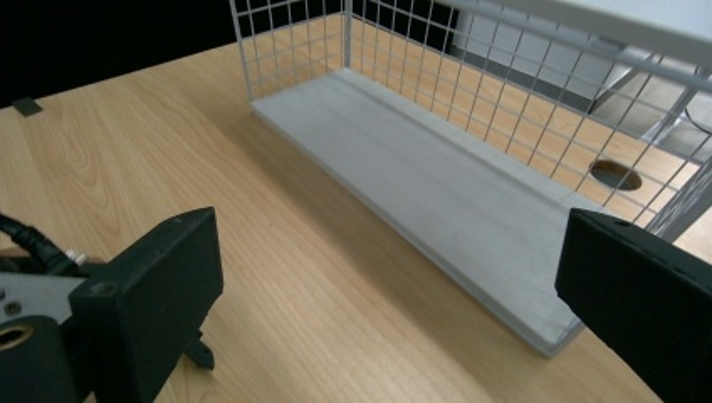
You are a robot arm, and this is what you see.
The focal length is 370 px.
Say the depth of the spot at pixel (435, 361).
Answer:
9.5 in, roughly.
How far is it from the spot at pixel (439, 261) over to the spot at pixel (680, 27)?
Answer:
Estimated: 7.9 in.
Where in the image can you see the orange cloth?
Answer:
I can't answer that: there isn't an orange cloth in the photo.
